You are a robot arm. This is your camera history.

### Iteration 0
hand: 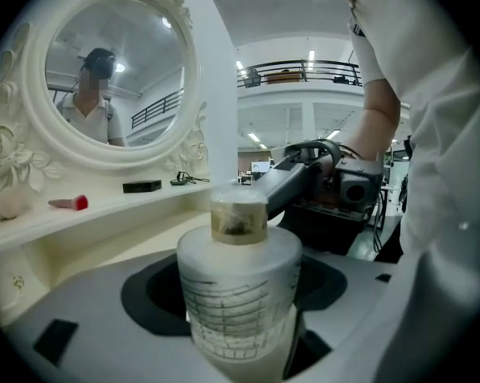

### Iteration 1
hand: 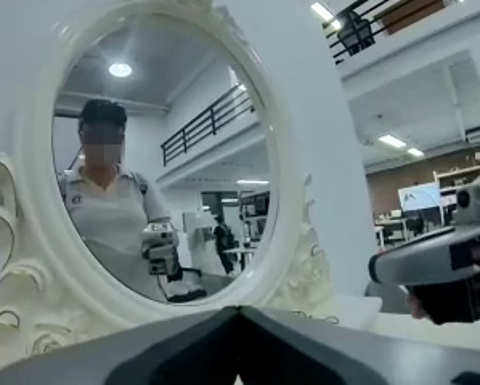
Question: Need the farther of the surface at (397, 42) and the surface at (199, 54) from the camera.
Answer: surface at (397, 42)

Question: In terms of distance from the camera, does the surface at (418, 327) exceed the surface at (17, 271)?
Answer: Yes.

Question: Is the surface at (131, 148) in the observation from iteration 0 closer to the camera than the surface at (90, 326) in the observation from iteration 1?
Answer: Yes.

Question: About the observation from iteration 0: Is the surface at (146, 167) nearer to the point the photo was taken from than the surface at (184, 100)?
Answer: Yes.

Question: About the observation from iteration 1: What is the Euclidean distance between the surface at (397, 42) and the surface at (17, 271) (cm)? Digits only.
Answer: 341.2

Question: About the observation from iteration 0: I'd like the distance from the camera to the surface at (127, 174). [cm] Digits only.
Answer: 20.3

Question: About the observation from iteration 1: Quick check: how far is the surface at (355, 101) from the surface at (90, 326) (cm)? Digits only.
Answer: 356.9

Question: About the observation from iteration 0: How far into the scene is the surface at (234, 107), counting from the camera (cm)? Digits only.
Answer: 81.3

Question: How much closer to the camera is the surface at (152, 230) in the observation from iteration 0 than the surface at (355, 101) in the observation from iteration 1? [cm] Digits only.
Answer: 279.1

